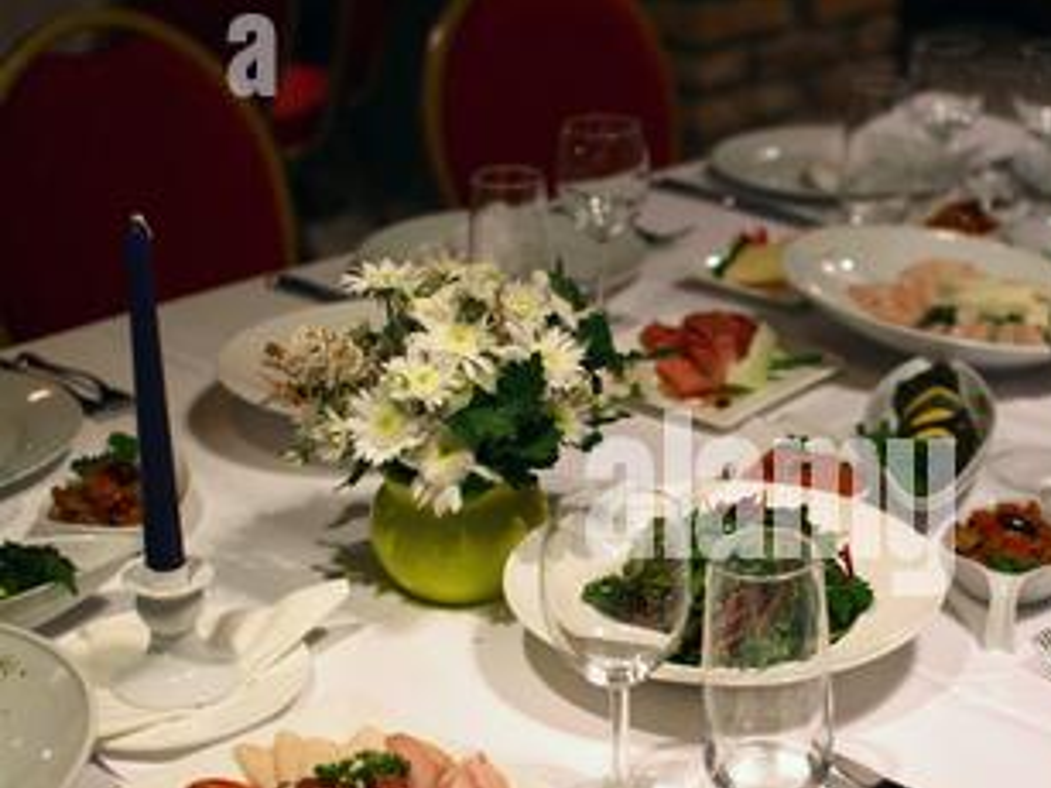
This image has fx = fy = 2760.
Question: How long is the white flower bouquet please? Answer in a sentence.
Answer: The real-world length of the white flower bouquet comes to approximately 0.21 m.

